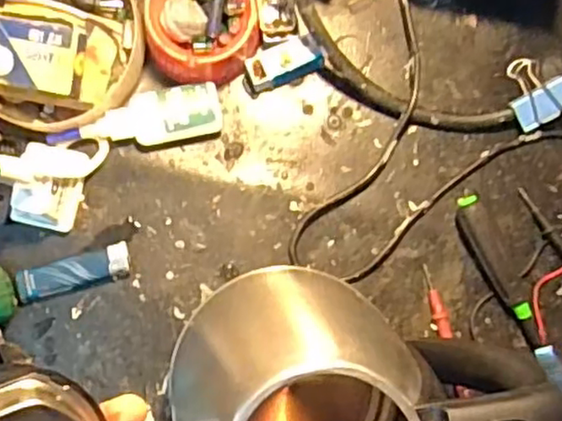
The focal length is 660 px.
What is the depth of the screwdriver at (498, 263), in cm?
49.6
